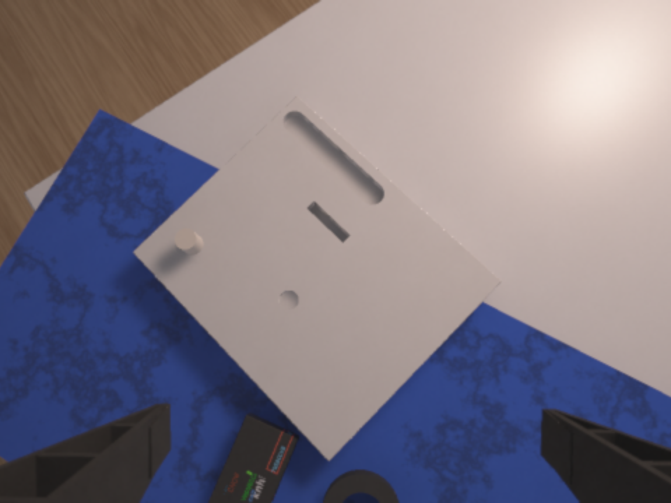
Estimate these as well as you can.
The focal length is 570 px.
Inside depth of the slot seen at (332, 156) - 0.9 centimeters
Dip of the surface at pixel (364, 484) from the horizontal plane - 1 degree
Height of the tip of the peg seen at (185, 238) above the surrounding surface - 2.0 centimeters
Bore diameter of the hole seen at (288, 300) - 1.5 centimeters
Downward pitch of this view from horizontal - 79 degrees
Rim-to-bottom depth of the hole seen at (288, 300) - 0.4 centimeters
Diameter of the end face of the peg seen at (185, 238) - 1.6 centimeters
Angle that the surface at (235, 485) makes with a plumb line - 90 degrees
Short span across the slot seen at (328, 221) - 0.8 centimeters
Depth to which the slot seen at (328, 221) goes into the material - 1.1 centimeters
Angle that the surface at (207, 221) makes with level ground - 0 degrees
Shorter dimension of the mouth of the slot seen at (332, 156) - 1.8 centimeters
